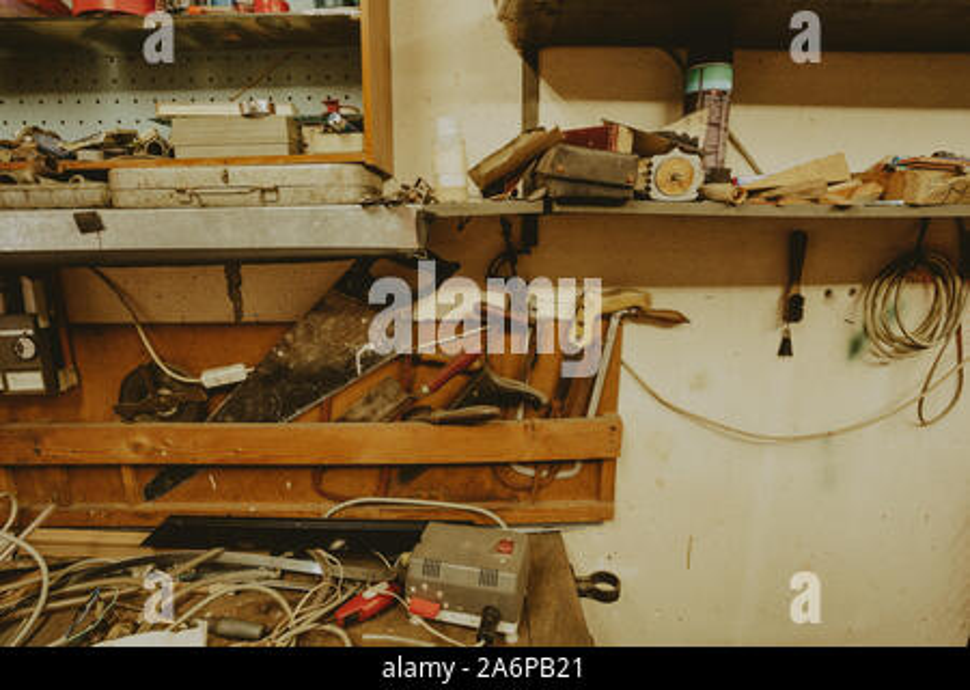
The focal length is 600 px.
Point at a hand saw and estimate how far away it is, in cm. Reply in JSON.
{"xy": [307, 361], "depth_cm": 108.9}
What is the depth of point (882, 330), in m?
1.160
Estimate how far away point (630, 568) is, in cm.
126.2
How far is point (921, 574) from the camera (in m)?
1.312
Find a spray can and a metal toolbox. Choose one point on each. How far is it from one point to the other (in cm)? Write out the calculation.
Spray can: pixel (718, 106), depth: about 94.2 cm
Metal toolbox: pixel (242, 186), depth: about 84.6 cm
Difference across the image: about 72.9 cm
Depth difference = 94.2 - 84.6 = 9.6 cm
Total distance = sqrt(difference across the image^2 + depth difference^2) = sqrt(72.9^2 + 9.6^2) = 73.5 cm
